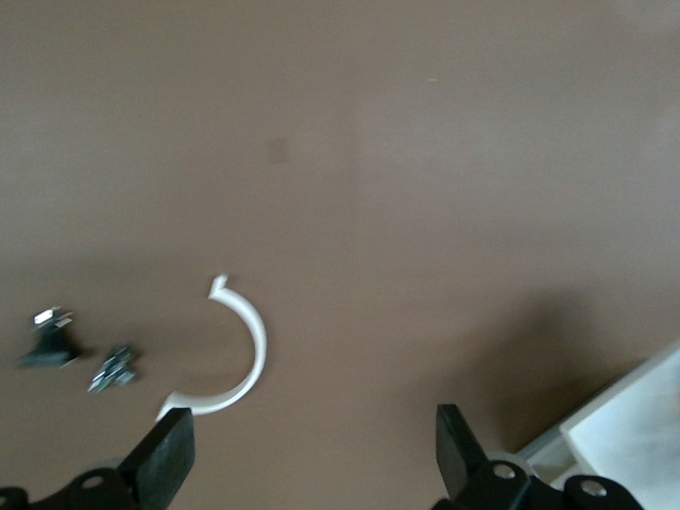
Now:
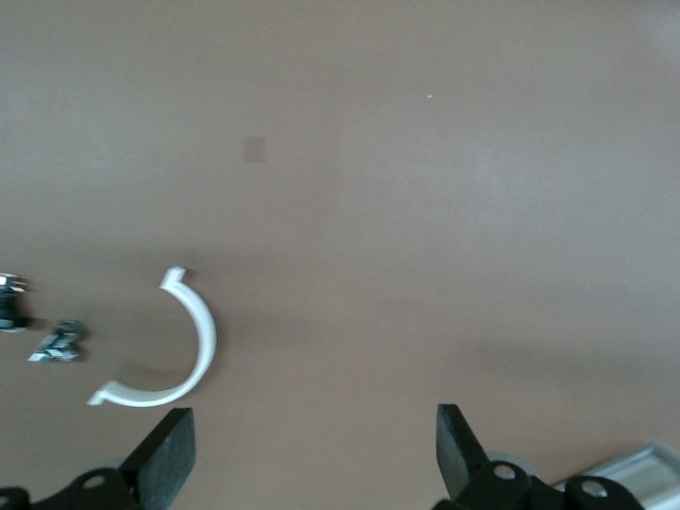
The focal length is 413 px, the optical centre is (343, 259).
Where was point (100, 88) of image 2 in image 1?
[115, 110]
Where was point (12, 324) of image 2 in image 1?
[63, 358]
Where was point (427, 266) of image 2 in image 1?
[449, 236]
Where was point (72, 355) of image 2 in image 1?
[129, 376]
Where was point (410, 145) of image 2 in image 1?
[421, 127]
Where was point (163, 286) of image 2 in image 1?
[208, 295]
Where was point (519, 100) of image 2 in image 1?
[510, 74]
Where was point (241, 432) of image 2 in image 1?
[302, 417]
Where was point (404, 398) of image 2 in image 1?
[443, 358]
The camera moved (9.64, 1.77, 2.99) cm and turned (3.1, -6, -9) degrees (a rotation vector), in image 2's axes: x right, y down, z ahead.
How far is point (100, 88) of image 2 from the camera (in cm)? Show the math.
In image 1: (115, 110)
Lens distortion: small
Without the rotation = (115, 110) rotated by (-3.1, 6, 9) degrees = (194, 113)
Parallax in x = 194 - 100 = 94 px
Pixels from centre = 194 - 343 = -149 px
Depth = (focal length * move right - pixels from centre * move ahead) / parallax = (413 * 9.64 - (-149) * 2.99) / 94 = (3981.32 - (-445.51)) / 94 = 4426.83 / 94 = 47.1 cm
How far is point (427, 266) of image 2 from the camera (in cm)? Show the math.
In image 1: (449, 236)
Lens distortion: small
Without the rotation = (449, 236) rotated by (-3.1, 6, 9) degrees = (497, 279)
Parallax in x = 497 - 427 = 70 px
Pixels from centre = 497 - 343 = 154 px
Depth = (focal length * move right - pixels from centre * move ahead) / parallax = (413 * 9.64 - 154 * 2.99) / 70 = (3981.32 - 460.46) / 70 = 3520.86 / 70 = 50.3 cm
